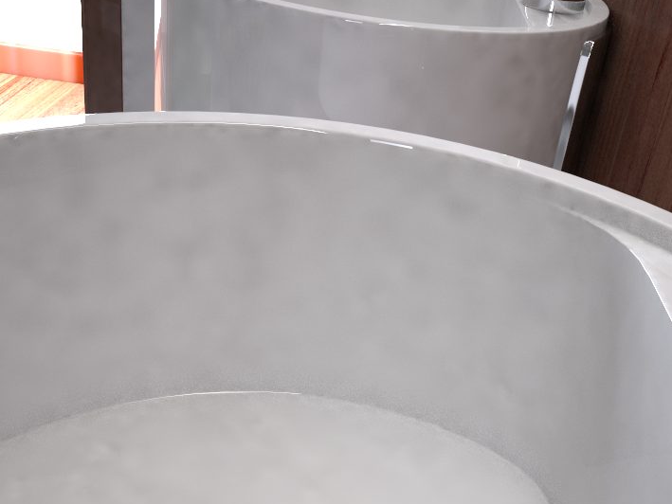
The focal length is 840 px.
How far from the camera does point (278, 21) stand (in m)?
0.62

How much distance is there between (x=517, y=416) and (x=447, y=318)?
6 cm

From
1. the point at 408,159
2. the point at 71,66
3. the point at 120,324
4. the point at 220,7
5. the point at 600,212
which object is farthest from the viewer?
the point at 71,66

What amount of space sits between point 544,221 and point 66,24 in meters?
2.86

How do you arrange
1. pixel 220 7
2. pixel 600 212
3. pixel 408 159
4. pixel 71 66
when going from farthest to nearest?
pixel 71 66 → pixel 220 7 → pixel 408 159 → pixel 600 212

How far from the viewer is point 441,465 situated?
425 millimetres

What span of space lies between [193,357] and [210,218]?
3.2 inches

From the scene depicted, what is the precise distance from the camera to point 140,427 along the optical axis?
429 mm

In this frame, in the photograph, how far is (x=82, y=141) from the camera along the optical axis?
367 millimetres

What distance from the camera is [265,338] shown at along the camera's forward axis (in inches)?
17.6

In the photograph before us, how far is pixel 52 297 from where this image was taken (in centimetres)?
39

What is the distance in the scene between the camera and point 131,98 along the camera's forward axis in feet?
4.45

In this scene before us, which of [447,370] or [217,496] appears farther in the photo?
[447,370]

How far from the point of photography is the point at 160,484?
395 millimetres

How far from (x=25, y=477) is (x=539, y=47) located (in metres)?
0.47

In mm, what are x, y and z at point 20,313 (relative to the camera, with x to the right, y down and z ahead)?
(-143, 28, 388)

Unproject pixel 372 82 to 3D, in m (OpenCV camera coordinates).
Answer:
(0.03, -0.12, 0.62)

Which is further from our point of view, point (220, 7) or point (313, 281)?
point (220, 7)

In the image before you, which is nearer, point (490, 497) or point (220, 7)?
point (490, 497)

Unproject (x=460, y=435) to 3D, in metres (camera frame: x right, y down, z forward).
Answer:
(0.07, 0.10, 0.45)

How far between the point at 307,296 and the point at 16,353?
0.14 m

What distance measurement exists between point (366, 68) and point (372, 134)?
0.76ft

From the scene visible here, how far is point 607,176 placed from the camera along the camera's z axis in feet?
2.26
